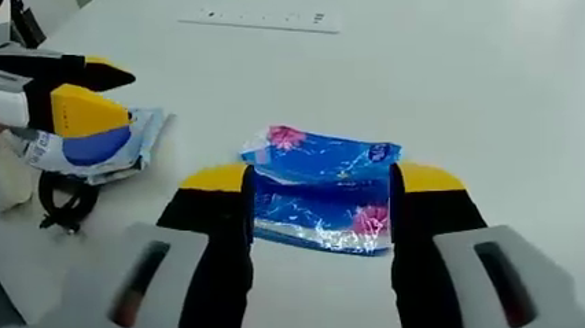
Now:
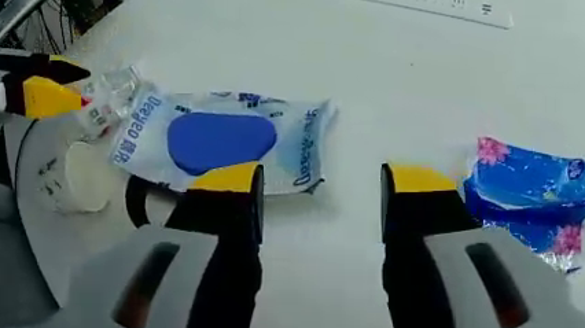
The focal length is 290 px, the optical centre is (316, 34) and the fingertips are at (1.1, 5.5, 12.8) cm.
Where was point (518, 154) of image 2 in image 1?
[314, 140]
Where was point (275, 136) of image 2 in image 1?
[129, 136]
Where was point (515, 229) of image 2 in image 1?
[303, 205]
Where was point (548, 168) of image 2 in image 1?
[345, 151]
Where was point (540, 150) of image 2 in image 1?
[341, 136]
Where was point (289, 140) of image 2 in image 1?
[136, 138]
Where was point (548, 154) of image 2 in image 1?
[350, 139]
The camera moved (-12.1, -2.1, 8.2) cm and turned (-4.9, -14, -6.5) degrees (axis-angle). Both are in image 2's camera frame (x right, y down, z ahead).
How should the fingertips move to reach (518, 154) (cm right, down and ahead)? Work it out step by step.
In image 1: (314, 140)
Lens distortion: too large to triangulate
Estimated depth ≈ 19.0 cm
Right of the camera ≈ 17.5 cm
Down from the camera ≈ 10.4 cm
Offset = (right, down, depth) - fingertips = (17.5, 10.4, 19.0) - (1.1, 5.5, 12.8) = (16.4, 4.9, 6.2) cm
Would closing now pinch that exact spot? no
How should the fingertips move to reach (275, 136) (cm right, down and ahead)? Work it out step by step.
In image 1: (129, 136)
Lens distortion: too large to triangulate
Estimated depth ≈ 24.7 cm
Right of the camera ≈ -3.7 cm
Down from the camera ≈ 9.1 cm
Offset = (right, down, depth) - fingertips = (-3.7, 9.1, 24.7) - (1.1, 5.5, 12.8) = (-4.8, 3.6, 11.9) cm
Would closing now pinch that exact spot? no
